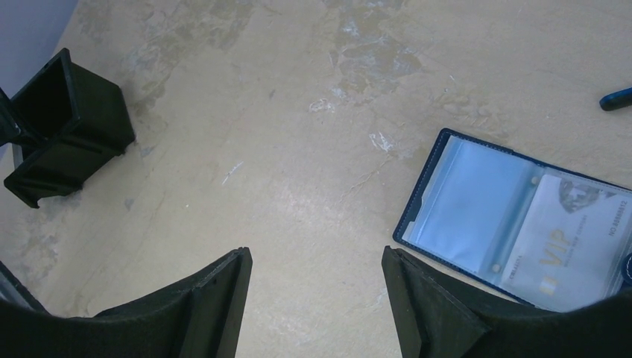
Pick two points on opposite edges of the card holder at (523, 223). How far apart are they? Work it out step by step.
Real size: about 10.2 cm
Edge pixels: (497, 289), (540, 161)
Size in pixels = sqrt((540 - 497)^2 + (289 - 161)^2) = 135 px
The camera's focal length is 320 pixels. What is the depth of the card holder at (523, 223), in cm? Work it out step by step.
Distance from the camera = focal length * real size / size in pixels = 320 * 10.2 / 135 = 24.2 cm
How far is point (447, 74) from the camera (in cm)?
29.1
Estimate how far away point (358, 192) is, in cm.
29.9
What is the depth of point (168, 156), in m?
0.400
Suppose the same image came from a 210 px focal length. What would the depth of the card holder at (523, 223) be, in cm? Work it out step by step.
Distance from the camera = focal length * real size / size in pixels = 210 * 10.2 / 135 = 15.9 cm
